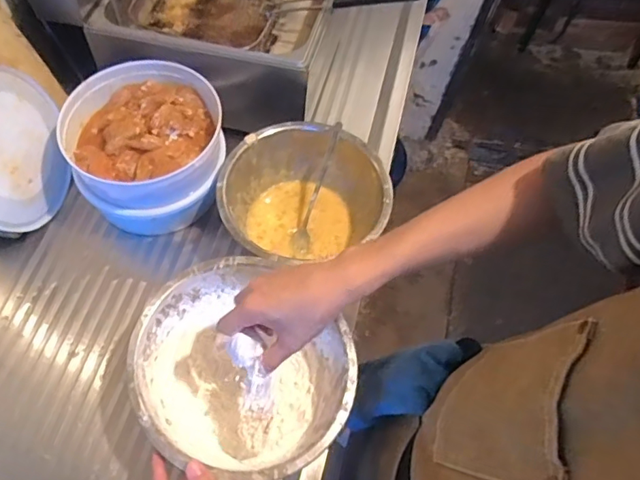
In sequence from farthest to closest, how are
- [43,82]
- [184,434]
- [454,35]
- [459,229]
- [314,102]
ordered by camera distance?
1. [454,35]
2. [314,102]
3. [43,82]
4. [184,434]
5. [459,229]

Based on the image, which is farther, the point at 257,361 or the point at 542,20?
the point at 542,20

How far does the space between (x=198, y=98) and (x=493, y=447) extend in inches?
21.38

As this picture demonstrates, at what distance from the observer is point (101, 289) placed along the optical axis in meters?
0.64

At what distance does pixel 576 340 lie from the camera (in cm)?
32.4

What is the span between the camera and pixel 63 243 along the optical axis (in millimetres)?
660

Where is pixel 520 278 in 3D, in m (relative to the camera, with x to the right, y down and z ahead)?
(0.549, 0.108, 1.521)

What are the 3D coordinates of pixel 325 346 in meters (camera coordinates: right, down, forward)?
(0.002, 0.124, 0.588)

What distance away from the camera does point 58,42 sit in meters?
0.73

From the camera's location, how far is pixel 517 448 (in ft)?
1.09

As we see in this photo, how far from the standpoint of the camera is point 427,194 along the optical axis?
1778 mm

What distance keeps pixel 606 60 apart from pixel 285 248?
81.79 inches

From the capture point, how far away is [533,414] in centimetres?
32.2

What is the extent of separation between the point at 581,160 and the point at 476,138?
1.59 metres

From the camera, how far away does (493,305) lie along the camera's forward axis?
1.56 meters

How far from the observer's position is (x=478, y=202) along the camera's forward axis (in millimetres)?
463

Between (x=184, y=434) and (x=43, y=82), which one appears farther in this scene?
(x=43, y=82)

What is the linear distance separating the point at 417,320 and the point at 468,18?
811 millimetres

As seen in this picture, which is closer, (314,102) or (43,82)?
(43,82)

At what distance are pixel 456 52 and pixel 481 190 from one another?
1.11m

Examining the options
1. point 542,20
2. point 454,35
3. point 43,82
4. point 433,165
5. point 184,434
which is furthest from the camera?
point 542,20

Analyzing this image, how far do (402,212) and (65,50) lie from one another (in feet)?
3.91

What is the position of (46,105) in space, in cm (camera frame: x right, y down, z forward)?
(-39.2, -19.3, 66.7)
